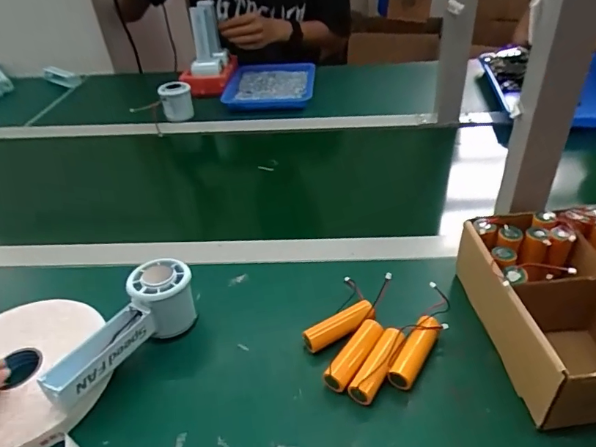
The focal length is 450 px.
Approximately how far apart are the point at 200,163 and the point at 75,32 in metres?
0.45

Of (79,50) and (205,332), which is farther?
(79,50)

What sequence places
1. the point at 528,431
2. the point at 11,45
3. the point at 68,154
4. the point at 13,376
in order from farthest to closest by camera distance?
the point at 11,45 > the point at 68,154 > the point at 13,376 > the point at 528,431

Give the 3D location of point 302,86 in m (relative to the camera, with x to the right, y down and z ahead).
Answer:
(0.010, -0.281, 0.925)

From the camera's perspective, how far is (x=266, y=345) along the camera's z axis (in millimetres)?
435

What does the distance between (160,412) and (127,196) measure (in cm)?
83.9

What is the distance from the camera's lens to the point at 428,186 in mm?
1222

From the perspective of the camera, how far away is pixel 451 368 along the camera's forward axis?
1.303ft

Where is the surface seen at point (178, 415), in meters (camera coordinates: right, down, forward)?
(-0.101, 0.163, 0.386)

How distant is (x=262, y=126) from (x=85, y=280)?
0.40m

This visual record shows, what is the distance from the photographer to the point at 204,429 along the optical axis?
0.37 metres

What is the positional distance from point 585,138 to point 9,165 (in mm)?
1271

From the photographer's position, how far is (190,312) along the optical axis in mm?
443

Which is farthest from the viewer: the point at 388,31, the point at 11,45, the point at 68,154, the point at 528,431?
the point at 388,31

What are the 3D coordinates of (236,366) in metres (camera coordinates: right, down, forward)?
(-0.057, 0.133, 0.422)

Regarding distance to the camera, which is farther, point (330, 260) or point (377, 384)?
point (330, 260)

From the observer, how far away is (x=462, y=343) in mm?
413

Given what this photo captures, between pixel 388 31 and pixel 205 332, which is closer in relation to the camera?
pixel 205 332

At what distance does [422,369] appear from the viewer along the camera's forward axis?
39.7cm

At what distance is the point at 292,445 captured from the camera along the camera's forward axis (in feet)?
1.17

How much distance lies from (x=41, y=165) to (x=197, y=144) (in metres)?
0.39

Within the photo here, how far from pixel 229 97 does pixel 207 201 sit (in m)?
0.41

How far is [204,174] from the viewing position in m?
1.16
